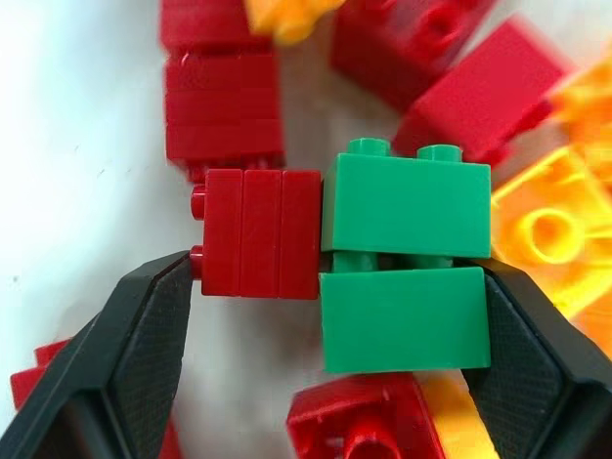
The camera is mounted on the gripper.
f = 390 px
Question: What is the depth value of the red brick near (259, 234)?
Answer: about 9.1 centimetres

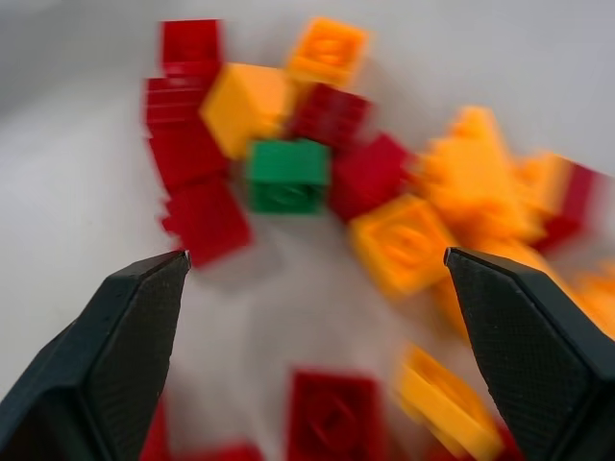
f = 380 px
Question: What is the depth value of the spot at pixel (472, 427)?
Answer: about 11.0 centimetres

